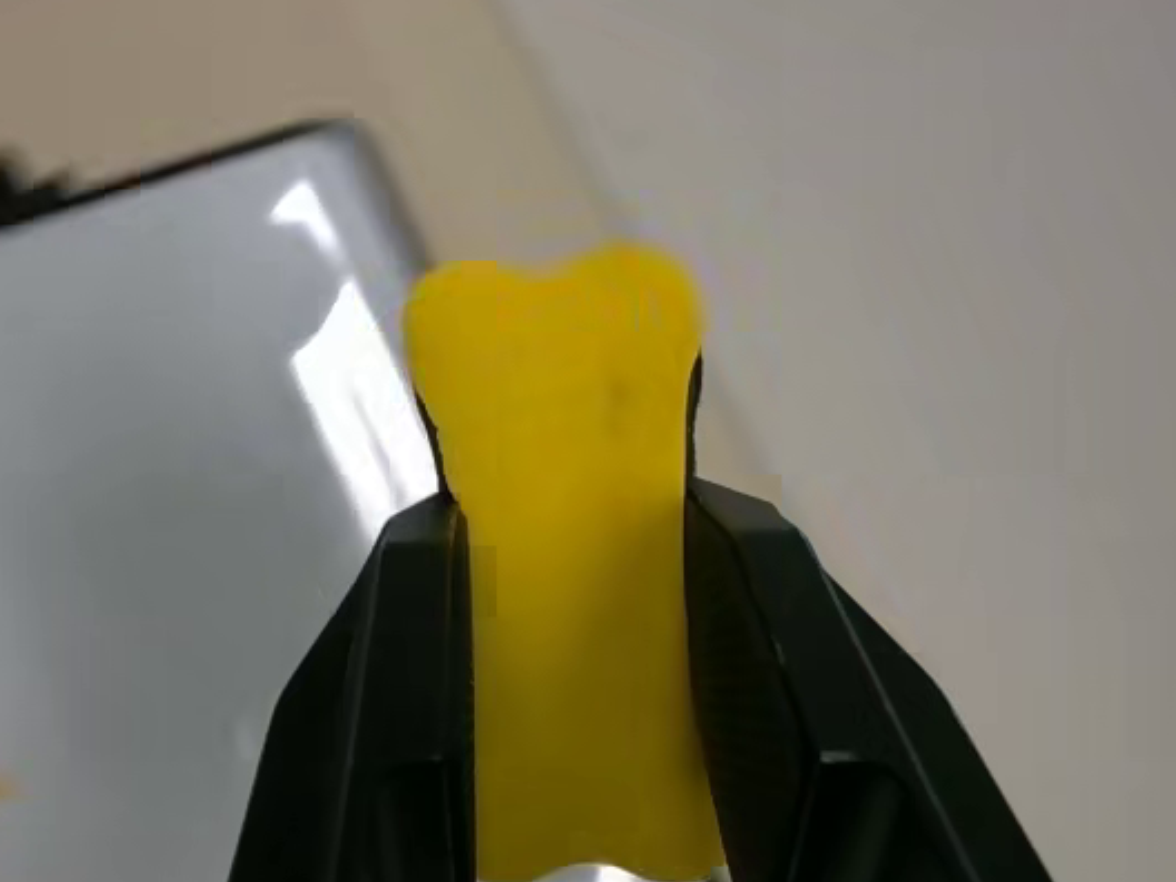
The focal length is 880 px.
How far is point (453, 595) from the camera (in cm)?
7.6
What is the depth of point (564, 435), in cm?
9.3
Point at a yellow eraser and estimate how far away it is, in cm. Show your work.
Pixel: (575, 551)
Opposite edges: (552, 268), (574, 865)
Size in the image = √((574 - 552)² + (865 - 268)²) = 597 px
Physical size ≈ 6.2 cm
Distance = focal length × physical size / size in the image = 880 × 6.2 / 597 = 9.1 cm
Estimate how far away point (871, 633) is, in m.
0.069
